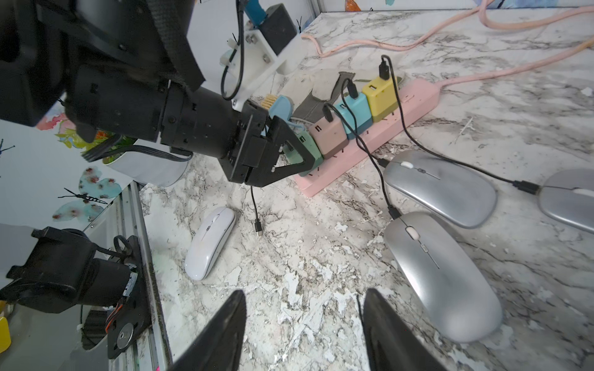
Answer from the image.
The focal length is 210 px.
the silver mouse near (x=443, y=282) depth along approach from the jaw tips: 7.0 cm
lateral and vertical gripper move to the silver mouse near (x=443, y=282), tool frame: 13.1 cm to the right, then 7.1 cm down
